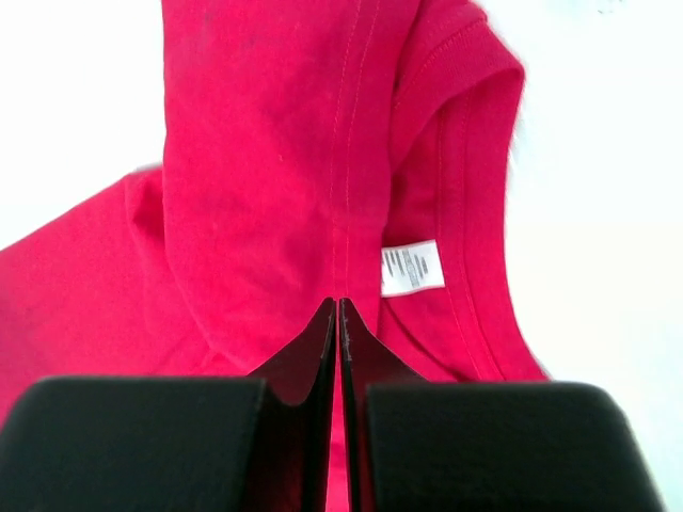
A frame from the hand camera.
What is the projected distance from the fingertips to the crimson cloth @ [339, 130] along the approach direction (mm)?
63 mm
